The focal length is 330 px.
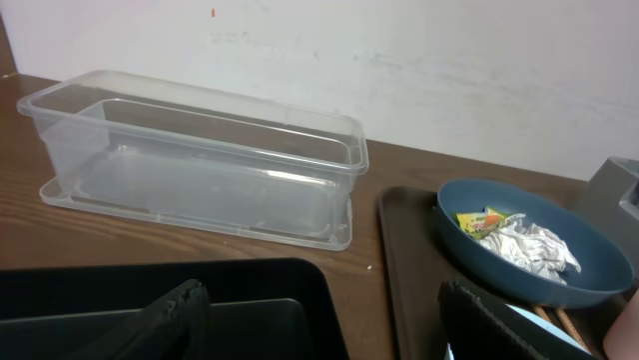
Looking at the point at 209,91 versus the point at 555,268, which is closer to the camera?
the point at 555,268

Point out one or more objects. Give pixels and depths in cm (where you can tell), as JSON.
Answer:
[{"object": "plate", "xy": [461, 204], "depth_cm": 42.7}, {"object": "clear tub", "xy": [200, 159]}]

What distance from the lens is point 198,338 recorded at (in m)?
0.091

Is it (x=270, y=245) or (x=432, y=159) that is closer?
(x=270, y=245)

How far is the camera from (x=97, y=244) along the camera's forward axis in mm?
298

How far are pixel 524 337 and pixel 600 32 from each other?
661mm

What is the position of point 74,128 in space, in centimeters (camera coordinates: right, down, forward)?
(-22.5, -4.7, 29.1)

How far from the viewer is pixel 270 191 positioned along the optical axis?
325 millimetres

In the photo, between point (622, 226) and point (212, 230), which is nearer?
point (212, 230)

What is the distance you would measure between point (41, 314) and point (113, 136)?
151 millimetres

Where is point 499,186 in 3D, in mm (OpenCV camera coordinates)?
(243, 8, 440)

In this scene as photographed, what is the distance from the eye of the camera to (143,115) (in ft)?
1.337

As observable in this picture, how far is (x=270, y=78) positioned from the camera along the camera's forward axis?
568mm

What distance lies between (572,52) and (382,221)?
1.462 feet

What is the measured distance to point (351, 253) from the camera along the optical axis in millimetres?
349

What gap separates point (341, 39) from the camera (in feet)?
1.739

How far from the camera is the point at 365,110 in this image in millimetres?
590

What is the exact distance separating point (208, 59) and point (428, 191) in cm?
42.4
